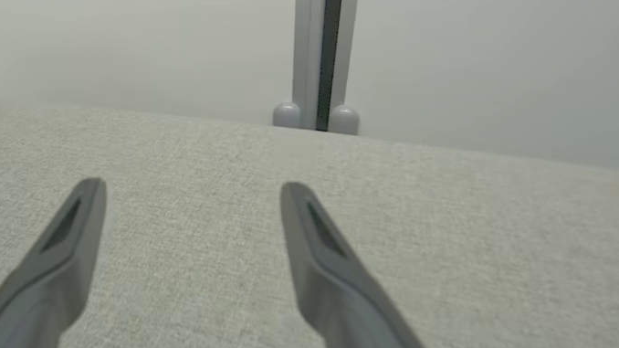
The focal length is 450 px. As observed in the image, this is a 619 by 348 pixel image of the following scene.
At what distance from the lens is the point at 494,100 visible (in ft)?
1.945

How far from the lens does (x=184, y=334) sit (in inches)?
6.83

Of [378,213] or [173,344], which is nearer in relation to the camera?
[173,344]

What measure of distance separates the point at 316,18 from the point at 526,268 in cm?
42.2

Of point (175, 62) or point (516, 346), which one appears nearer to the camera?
point (516, 346)

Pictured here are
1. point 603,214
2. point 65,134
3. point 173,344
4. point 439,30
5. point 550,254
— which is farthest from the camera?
point 439,30

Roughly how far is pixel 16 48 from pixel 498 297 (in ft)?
2.424

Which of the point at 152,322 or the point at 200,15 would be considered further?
the point at 200,15

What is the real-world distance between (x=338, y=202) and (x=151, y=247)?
0.349 ft

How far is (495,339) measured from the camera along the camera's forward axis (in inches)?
7.54

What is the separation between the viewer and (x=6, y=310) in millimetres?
61

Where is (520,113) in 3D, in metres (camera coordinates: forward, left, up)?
(0.596, -0.243, 0.072)

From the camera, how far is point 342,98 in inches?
24.41

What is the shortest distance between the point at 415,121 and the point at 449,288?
432mm

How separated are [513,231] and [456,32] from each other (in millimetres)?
364

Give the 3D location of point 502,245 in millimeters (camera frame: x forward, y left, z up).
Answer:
(242, -90, -34)

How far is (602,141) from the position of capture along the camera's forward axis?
59.8cm

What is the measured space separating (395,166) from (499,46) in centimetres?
32.7

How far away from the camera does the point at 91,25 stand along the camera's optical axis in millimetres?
597

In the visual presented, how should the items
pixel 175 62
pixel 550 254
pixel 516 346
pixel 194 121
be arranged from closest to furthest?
pixel 516 346 < pixel 550 254 < pixel 194 121 < pixel 175 62

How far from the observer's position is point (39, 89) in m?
0.667

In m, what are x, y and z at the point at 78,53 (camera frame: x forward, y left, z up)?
(0.624, 0.354, 0.189)

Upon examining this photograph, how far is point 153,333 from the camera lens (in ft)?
0.562
